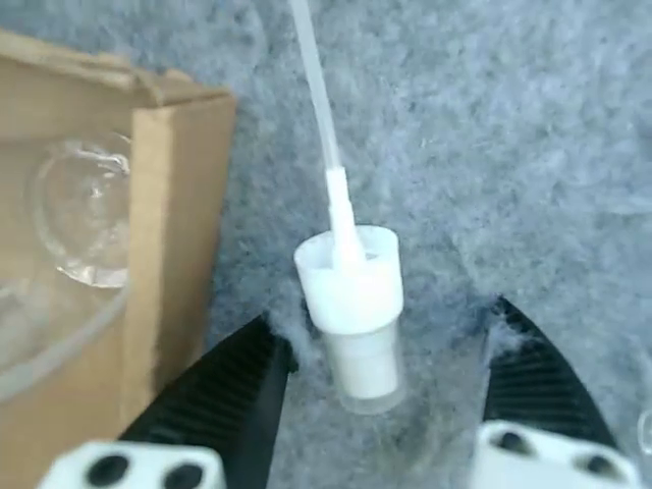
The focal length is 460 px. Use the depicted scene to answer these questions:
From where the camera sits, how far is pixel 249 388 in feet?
0.32

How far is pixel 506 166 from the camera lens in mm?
104

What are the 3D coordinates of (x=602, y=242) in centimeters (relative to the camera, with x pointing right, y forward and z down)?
(6.5, 10.9, 0.0)

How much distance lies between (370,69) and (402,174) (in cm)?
2.4

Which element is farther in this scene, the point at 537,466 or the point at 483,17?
the point at 483,17

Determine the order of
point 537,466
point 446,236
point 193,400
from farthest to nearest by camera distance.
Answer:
point 446,236 > point 193,400 > point 537,466

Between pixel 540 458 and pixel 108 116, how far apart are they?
0.11m

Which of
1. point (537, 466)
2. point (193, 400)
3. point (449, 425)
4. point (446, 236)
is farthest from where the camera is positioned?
point (449, 425)

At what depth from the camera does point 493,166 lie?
105 millimetres

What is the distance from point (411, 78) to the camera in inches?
3.91

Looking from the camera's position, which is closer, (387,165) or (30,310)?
(387,165)

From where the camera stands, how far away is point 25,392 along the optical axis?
139 millimetres

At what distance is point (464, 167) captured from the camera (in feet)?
0.34

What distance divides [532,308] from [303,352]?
2.36 inches

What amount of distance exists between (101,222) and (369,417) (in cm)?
9.0

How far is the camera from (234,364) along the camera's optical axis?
0.10 meters

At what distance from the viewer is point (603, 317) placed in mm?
116

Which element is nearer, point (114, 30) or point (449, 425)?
point (114, 30)

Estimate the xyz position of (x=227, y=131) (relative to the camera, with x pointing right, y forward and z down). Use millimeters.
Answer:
(-21, 100, -24)

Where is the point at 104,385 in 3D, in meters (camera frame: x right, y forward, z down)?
(-0.065, 0.135, 0.042)

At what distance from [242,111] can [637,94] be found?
0.278ft

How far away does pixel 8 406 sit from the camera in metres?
0.14

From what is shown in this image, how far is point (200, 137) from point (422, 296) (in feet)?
0.22
